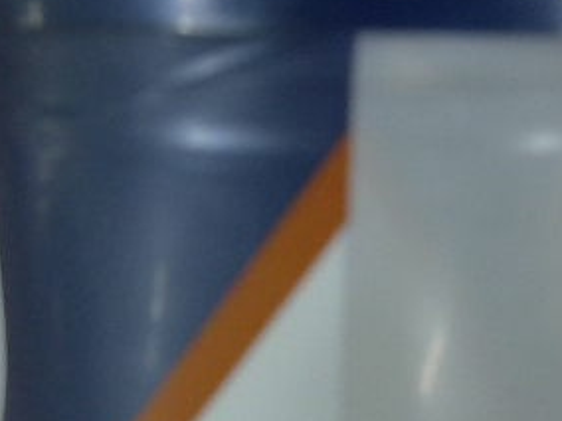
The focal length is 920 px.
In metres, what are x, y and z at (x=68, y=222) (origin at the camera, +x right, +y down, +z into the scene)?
(-0.029, 0.002, 0.124)

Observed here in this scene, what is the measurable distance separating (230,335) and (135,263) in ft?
0.051

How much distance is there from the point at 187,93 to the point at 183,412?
41mm

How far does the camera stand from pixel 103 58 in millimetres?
122

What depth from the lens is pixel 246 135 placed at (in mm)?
117

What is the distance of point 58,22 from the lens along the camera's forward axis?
0.126m

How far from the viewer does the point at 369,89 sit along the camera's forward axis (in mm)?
118

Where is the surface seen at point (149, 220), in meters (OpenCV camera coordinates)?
(-0.017, 0.001, 0.118)

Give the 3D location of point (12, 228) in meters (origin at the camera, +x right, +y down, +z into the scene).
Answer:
(-0.040, 0.003, 0.134)

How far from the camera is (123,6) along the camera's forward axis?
0.397 ft

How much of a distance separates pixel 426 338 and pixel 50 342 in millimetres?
51

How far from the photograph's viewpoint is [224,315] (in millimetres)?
116

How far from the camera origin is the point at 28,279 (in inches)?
5.11

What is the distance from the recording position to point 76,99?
12.4cm

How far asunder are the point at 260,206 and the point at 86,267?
0.026m

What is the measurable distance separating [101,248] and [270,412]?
0.031 m

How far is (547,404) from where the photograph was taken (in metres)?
0.130

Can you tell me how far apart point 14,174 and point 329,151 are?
48mm
